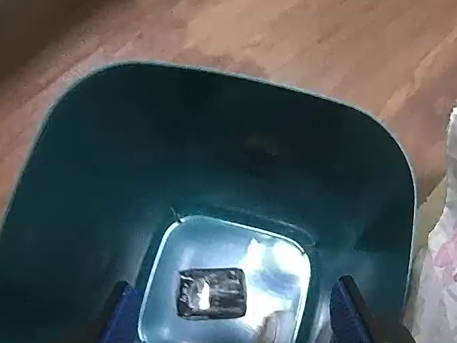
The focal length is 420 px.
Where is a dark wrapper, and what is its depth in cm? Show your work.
Location: (211, 294)
Opposite edges: (178, 293), (246, 293)
Size in the image = 246 - 178 = 68 px
Actual size ≈ 7.5 cm
Depth = focal length × actual size / size in the image = 420 × 7.5 / 68 = 46.3 cm
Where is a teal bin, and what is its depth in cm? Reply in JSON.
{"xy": [98, 208], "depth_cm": 34.5}
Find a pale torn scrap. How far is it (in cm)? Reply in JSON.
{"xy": [268, 331], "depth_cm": 44.5}
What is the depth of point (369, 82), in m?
0.565
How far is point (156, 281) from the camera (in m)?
0.467
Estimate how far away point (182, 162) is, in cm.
40.2
